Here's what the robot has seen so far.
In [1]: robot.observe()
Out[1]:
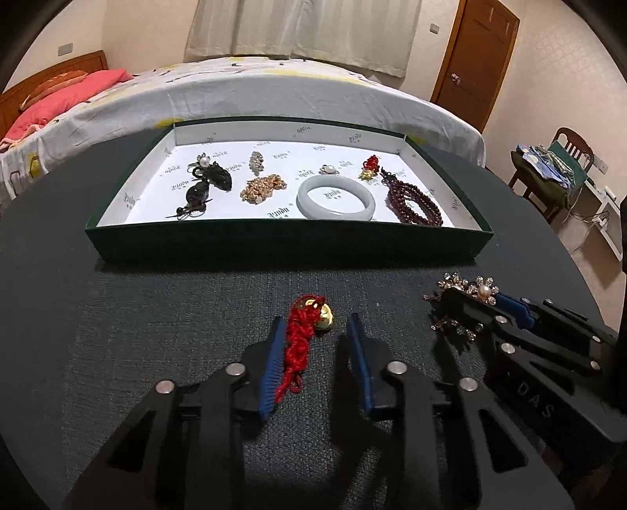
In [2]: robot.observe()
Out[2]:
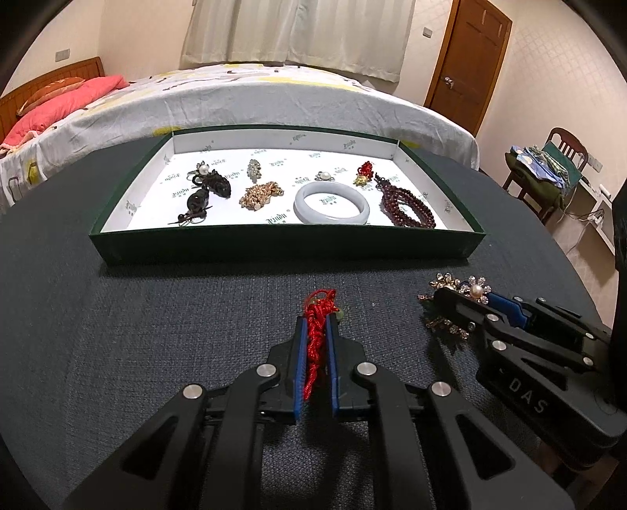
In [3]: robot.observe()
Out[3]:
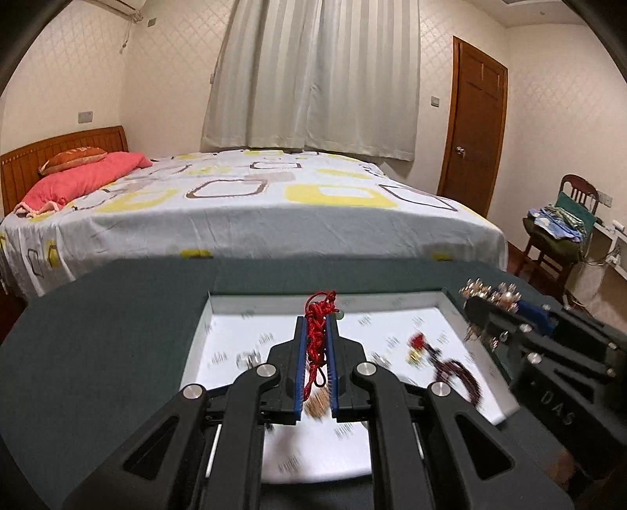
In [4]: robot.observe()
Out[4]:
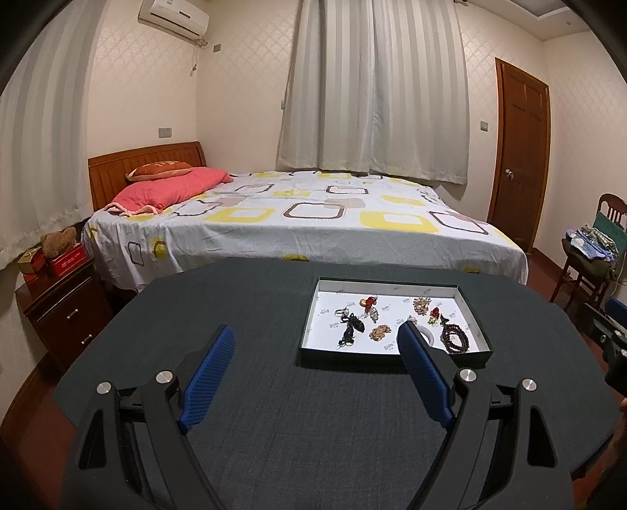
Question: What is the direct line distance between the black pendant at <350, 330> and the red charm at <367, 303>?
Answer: 9.5 centimeters

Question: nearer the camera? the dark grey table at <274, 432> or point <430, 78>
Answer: The dark grey table at <274, 432>

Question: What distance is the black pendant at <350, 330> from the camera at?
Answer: 41.0 centimeters

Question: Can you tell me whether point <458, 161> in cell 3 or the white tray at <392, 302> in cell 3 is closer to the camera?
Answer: The white tray at <392, 302> in cell 3

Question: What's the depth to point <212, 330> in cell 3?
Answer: 26.2 centimeters

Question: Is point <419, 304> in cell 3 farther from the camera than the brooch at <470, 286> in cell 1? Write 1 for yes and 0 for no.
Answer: 1

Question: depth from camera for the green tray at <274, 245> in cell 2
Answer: 15.1 centimeters

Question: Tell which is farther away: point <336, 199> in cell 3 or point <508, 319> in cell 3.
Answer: Point <336, 199> in cell 3

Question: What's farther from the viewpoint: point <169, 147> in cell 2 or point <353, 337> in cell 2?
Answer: Point <169, 147> in cell 2

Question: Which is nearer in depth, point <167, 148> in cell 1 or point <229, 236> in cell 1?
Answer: Point <229, 236> in cell 1

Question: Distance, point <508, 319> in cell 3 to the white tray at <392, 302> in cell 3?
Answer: 21.5 centimeters

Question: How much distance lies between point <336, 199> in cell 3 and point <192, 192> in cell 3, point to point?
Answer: 39.3 centimeters

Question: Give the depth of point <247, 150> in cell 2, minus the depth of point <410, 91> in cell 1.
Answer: -126.5 centimeters

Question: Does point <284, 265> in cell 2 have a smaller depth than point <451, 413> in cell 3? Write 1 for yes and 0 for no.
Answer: 0

